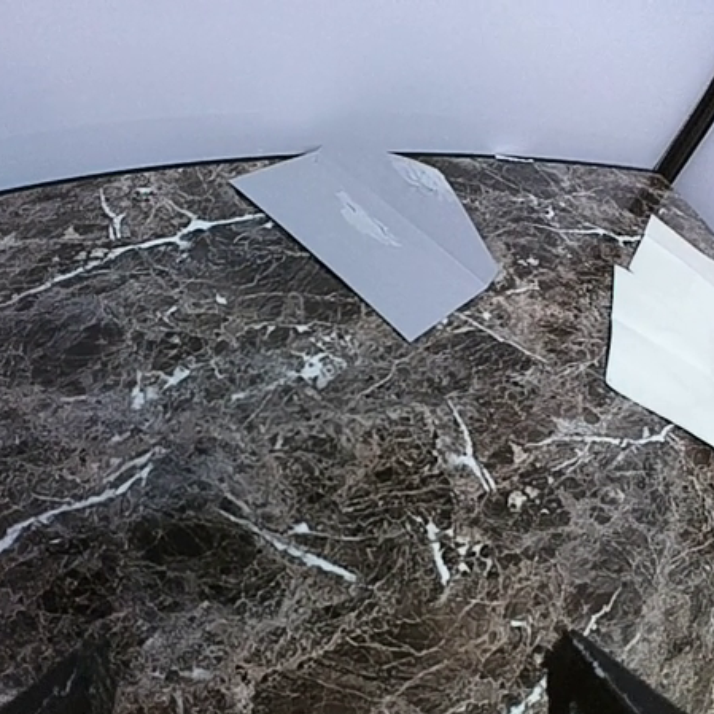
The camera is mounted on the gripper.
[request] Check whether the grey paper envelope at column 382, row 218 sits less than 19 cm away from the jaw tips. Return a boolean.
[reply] False
